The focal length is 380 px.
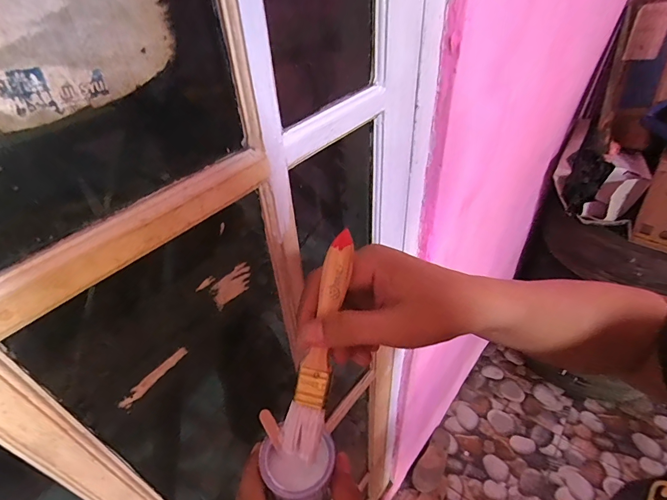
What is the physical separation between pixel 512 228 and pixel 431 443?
0.85 m

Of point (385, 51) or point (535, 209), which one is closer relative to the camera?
point (385, 51)

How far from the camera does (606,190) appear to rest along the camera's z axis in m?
1.16

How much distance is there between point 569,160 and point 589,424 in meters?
1.07

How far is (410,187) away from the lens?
19.11 inches

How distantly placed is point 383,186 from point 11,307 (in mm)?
339

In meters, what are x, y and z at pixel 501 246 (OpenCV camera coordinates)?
(0.579, -0.011, 1.327)

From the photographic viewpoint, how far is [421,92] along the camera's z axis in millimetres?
407

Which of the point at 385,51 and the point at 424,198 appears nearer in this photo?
the point at 385,51

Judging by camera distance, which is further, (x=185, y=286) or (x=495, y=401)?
(x=495, y=401)

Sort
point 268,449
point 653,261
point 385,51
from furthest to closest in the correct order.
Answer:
1. point 653,261
2. point 385,51
3. point 268,449

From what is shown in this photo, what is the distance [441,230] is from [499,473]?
0.92 metres

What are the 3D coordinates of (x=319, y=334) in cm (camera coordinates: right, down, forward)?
(-0.9, 5.4, 24.4)

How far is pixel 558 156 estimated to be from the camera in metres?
1.18

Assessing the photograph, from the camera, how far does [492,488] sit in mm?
1358

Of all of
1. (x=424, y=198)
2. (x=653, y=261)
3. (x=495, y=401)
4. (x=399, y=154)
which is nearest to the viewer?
(x=399, y=154)

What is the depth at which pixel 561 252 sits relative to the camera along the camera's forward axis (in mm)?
1220

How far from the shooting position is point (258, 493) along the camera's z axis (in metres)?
0.28

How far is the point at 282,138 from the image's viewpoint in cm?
28.1

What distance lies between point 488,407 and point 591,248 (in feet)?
2.46

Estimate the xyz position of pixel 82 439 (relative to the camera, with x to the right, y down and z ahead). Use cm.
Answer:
(-16.3, 12.3, 24.9)

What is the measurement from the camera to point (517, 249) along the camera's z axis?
52.69 inches

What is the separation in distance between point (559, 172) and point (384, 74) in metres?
1.04
